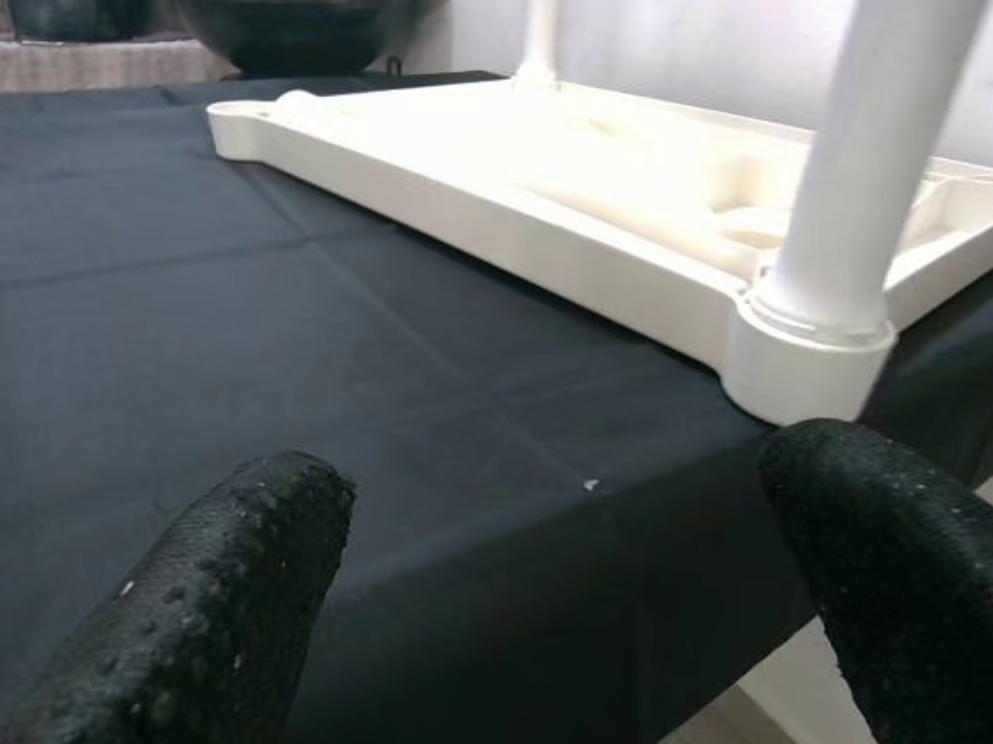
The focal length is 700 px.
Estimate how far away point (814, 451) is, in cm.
9.0
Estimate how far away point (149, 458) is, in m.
0.218
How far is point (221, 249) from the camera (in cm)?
38.0
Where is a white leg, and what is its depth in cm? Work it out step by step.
Pixel: (907, 47)
Opposite edges: (815, 143), (919, 176)
Size in pixels = √((919 - 815)² + (176 - 143)²) = 109 px
Real size ≈ 3.4 cm
Distance = focal length × real size / size in pixels = 700 × 3.4 / 109 = 21.8 cm
